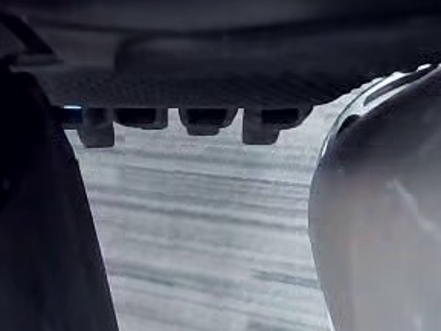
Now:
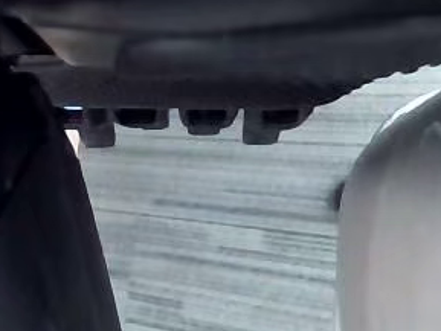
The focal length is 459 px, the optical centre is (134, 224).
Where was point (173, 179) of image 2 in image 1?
hidden
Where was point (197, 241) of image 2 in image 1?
hidden
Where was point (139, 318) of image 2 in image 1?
hidden
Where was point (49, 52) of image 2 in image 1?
on the gripper
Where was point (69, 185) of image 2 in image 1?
on the gripper
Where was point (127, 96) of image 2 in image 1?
on the gripper
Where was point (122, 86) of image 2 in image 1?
on the gripper
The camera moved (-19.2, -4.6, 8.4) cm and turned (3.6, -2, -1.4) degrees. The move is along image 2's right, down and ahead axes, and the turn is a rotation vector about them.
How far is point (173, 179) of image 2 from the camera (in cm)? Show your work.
Same point in image 1: hidden, so can't triangulate
Estimated depth ≈ 66.5 cm
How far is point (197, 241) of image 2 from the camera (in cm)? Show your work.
Same point in image 1: hidden, so can't triangulate
Estimated depth ≈ 64.9 cm
